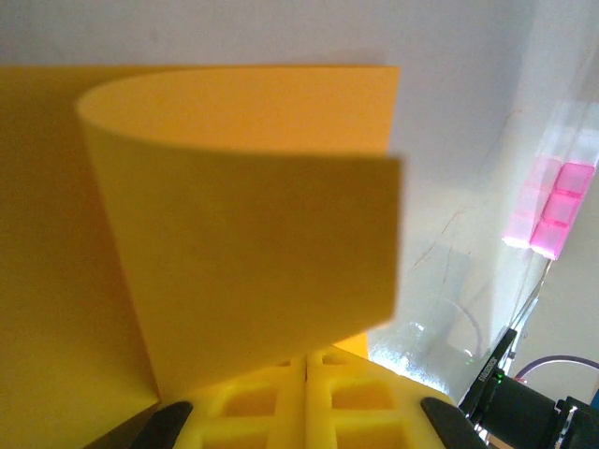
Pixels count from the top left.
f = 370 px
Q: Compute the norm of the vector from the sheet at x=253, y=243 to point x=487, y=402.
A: Roughly 410 millimetres.
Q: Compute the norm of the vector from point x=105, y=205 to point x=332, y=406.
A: Roughly 49 millimetres.
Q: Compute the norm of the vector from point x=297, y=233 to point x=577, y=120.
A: Roughly 355 millimetres.
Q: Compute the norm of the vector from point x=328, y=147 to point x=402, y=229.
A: Roughly 52 millimetres.
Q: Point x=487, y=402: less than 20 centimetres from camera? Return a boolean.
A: False
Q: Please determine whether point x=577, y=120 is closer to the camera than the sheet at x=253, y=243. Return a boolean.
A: False
